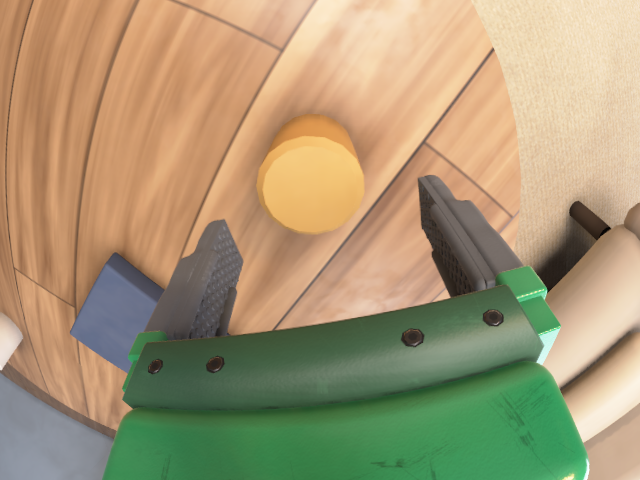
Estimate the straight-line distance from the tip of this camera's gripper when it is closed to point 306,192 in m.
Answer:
0.048

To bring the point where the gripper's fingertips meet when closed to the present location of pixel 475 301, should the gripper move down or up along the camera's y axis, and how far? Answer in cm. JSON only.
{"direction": "down", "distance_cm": 2.2}

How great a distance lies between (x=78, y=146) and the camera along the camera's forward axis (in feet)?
0.805

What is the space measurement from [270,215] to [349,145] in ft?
0.233

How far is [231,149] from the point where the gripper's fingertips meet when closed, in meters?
0.149

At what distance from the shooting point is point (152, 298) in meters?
0.325

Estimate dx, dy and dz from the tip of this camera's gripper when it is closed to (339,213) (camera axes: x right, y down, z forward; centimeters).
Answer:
(1.1, -0.8, 5.0)

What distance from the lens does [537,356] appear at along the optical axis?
49mm

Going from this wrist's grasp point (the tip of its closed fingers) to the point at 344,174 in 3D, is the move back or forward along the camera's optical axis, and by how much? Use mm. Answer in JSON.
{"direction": "forward", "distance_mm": 35}

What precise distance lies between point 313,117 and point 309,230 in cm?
9.0

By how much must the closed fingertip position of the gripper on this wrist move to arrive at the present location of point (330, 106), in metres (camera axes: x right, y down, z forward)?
(0.006, -0.099, 0.086)

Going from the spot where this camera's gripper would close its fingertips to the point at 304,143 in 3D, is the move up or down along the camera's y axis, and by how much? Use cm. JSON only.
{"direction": "up", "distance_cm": 4.8}

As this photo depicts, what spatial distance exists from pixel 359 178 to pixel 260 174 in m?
0.062

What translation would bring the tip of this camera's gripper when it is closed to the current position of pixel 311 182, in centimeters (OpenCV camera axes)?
(-0.7, -2.6, 3.8)

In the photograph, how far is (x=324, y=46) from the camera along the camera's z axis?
0.211 metres

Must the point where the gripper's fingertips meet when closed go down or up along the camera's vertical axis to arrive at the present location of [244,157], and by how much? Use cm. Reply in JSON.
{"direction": "up", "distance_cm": 6.3}

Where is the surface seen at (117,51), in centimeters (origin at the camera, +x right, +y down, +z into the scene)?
(-17.8, -16.5, 20.0)

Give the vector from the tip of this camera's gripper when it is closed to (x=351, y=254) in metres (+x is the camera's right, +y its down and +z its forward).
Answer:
(0.030, 0.024, 0.167)

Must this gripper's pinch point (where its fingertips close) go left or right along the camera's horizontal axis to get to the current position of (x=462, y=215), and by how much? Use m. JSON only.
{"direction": "right", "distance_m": 0.049}

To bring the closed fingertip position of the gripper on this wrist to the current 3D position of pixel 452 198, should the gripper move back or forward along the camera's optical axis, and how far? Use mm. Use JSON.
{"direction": "back", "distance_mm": 36}
